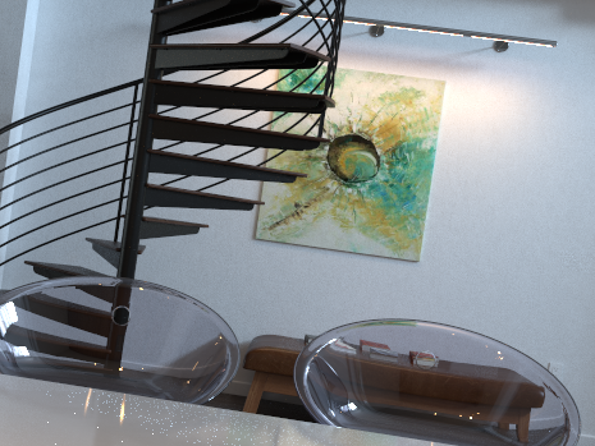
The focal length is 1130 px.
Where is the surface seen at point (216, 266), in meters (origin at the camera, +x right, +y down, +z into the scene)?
(-0.54, 0.29, 7.63)

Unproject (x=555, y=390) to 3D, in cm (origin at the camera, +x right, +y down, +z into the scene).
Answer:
(49, 32, 222)

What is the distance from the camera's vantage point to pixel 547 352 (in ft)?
25.0

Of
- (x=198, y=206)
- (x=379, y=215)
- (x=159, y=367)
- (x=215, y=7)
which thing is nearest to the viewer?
(x=159, y=367)

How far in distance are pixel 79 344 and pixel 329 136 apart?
17.8ft

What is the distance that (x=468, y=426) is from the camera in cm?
230

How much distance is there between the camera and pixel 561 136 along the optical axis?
7.62 m

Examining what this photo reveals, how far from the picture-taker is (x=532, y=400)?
2243 millimetres

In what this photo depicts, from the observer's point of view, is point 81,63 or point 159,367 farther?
point 81,63

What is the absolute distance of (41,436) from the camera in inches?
56.0

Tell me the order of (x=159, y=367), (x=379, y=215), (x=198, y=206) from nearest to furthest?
(x=159, y=367), (x=198, y=206), (x=379, y=215)

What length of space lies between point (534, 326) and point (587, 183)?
39.1 inches

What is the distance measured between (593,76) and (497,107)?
638mm

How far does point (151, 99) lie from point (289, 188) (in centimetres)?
173

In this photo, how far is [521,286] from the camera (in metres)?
7.62

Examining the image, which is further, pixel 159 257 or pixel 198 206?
pixel 159 257

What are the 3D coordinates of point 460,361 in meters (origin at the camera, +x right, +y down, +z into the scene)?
(0.33, 0.28, 2.35)

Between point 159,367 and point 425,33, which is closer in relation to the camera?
point 159,367

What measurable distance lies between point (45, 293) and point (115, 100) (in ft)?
18.0

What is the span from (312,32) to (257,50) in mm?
2027

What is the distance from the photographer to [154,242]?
25.0 feet

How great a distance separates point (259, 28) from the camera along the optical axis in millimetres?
7636

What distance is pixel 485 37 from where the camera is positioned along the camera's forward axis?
739 cm
